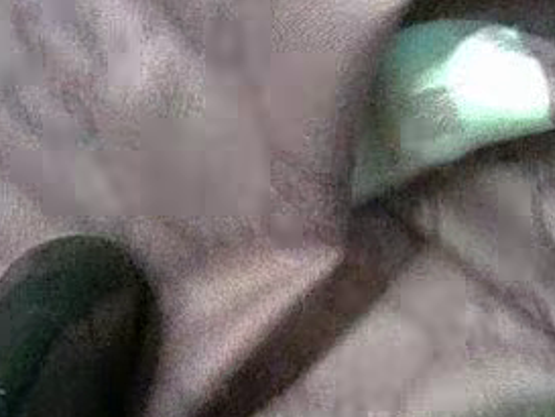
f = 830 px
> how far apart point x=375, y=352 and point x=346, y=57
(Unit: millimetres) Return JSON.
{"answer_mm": 31}
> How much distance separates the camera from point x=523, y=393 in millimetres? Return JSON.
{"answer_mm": 83}
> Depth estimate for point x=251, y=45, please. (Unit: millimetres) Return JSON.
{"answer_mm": 84}
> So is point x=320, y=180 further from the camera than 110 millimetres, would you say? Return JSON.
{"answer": false}
